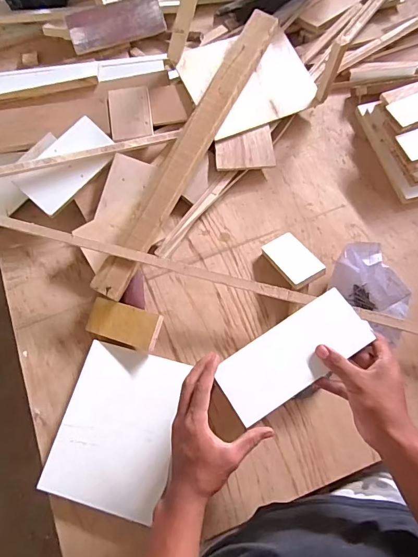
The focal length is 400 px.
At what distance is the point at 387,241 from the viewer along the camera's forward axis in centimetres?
76.3

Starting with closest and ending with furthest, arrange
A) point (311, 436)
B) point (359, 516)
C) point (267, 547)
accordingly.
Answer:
1. point (267, 547)
2. point (359, 516)
3. point (311, 436)

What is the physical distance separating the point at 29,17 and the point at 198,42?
450mm

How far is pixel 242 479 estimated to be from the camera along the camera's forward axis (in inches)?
24.40

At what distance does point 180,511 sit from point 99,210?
0.541 meters

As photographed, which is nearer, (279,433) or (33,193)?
(279,433)

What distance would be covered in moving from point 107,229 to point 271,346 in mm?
388

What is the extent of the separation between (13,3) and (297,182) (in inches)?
33.64

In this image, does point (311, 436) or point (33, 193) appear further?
point (33, 193)

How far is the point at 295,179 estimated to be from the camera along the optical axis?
2.712ft

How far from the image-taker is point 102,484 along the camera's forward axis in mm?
611

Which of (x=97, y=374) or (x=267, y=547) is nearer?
(x=267, y=547)

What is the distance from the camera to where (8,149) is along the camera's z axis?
0.815 metres

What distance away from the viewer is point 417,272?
735 millimetres

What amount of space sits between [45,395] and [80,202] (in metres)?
0.366

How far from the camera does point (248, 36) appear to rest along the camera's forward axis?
827mm

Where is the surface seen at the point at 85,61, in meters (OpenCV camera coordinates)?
(-0.296, -0.523, 0.957)

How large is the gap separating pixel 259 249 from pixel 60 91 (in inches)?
21.04

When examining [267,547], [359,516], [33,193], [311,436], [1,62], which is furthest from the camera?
[1,62]

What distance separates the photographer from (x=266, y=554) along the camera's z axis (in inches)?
17.32

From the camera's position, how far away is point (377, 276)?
702 millimetres

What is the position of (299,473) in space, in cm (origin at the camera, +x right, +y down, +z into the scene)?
(14.1, 30.5, 62.1)

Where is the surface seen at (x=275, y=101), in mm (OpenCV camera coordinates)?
(142, -375, 842)
